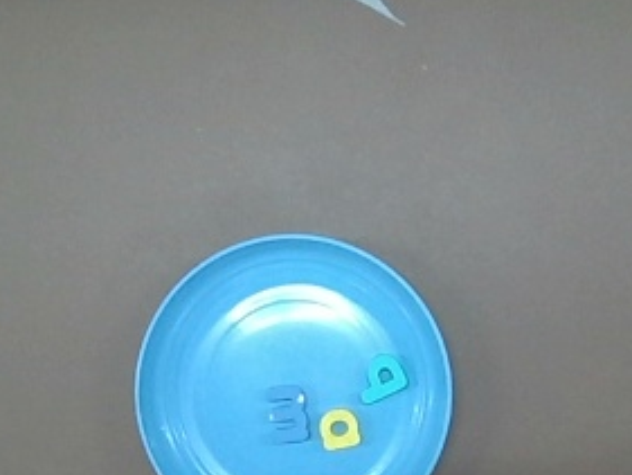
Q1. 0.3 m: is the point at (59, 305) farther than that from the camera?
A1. Yes.

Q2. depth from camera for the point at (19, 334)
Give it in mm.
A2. 573

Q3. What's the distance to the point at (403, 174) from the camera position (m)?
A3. 0.568

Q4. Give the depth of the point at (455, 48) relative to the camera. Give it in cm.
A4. 57.3

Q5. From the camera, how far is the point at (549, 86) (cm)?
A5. 56.7

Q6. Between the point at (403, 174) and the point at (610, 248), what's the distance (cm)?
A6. 14.1

